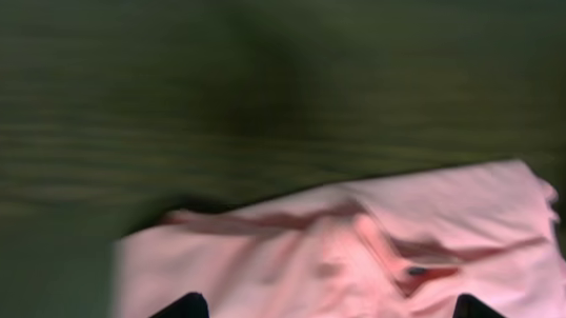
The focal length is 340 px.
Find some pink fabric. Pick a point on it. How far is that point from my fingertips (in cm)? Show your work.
Where the fingertips would meet: at (322, 311), depth: about 9.5 cm
Pink fabric: at (296, 262), depth: about 26.3 cm
Forward = object depth - fingertip depth = 26.3 - 9.5 = 16.8 cm
Right of the fingertips: about -2.2 cm
Down from the fingertips: about 2.2 cm
Distance = sqrt(forward^2 + right^2 + down^2) = sqrt(16.8^2 + (-2.2)^2 + 2.2^2) = 17.1 cm
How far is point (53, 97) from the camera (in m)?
0.263
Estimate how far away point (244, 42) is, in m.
0.309
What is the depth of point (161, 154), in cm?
27.5
